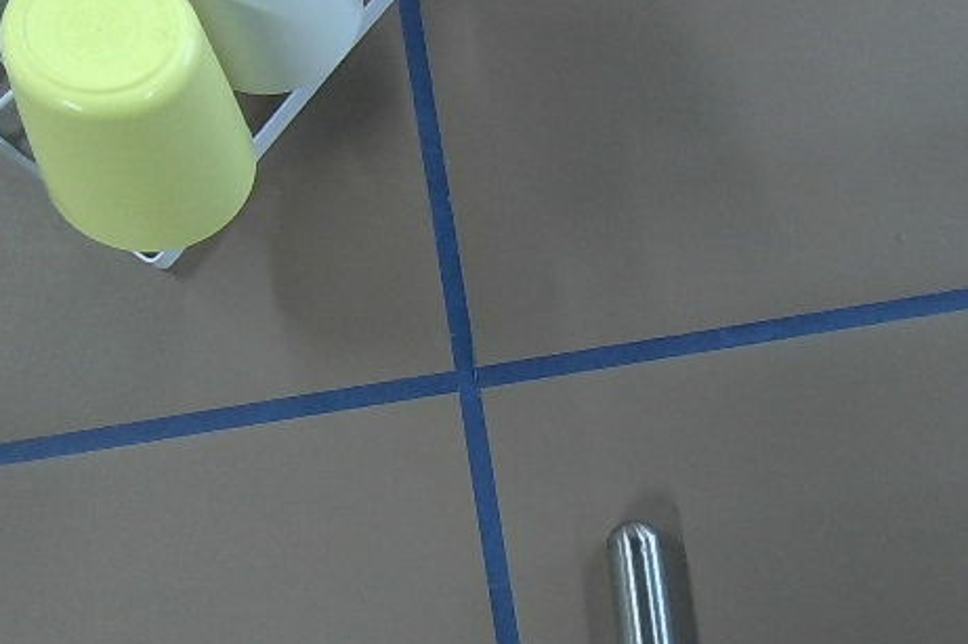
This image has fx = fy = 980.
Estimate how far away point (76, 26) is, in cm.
29.0
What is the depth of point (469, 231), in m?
0.446
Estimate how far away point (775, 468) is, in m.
0.437
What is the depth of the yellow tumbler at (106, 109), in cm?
31.2
